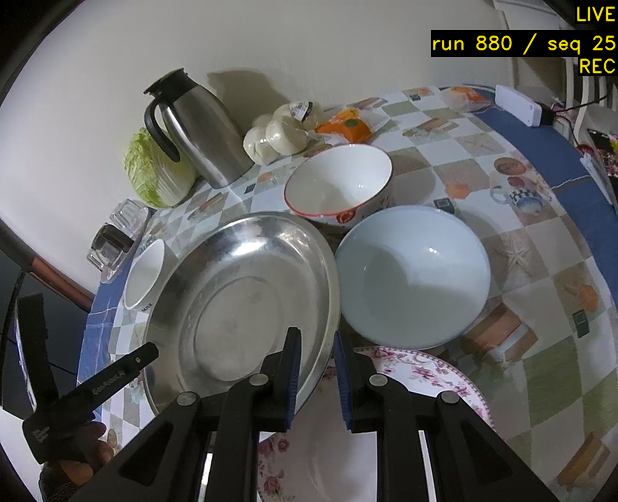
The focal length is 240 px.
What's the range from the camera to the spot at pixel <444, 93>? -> 306 mm
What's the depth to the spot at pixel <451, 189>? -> 229 mm
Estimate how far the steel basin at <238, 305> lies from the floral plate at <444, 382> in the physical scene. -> 198 mm
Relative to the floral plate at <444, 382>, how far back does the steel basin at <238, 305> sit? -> 98 mm
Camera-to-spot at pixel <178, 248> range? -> 390 mm
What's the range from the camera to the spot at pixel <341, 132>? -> 335 mm
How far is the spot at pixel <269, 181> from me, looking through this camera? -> 371 mm
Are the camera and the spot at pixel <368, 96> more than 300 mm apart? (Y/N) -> Y
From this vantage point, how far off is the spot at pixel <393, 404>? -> 63 mm
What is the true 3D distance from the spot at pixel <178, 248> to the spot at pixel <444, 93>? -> 594 mm
